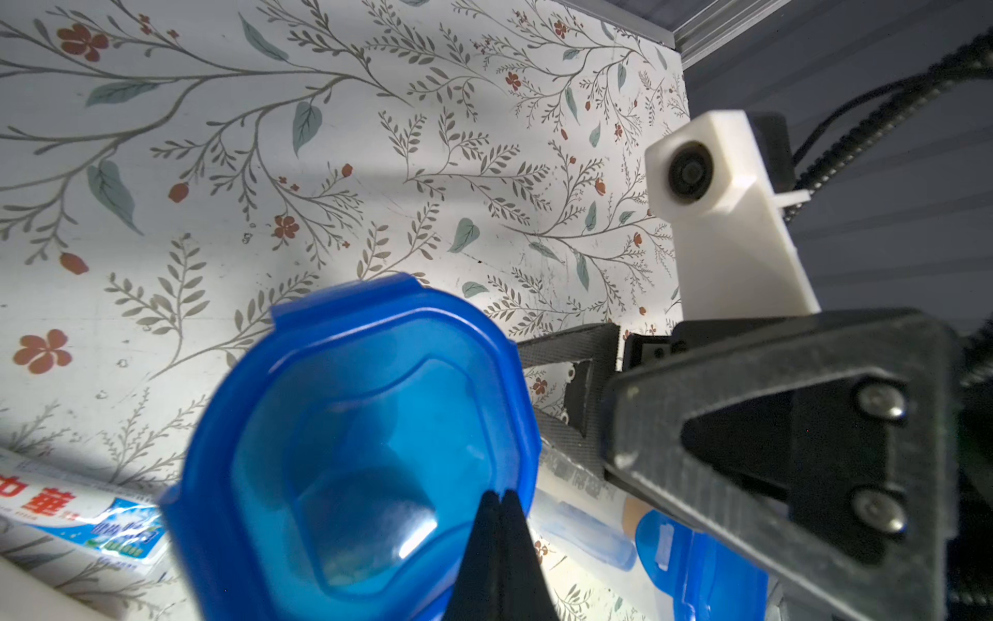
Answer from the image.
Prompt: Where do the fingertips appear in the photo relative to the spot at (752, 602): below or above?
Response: above

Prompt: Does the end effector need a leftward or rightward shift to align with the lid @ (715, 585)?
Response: right

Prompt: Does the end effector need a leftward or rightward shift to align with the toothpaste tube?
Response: left

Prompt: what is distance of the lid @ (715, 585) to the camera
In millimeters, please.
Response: 155

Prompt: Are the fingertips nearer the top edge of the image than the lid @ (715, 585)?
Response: yes

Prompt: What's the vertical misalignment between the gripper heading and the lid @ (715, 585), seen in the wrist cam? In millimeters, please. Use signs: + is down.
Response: +85

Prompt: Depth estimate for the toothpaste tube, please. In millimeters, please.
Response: 146

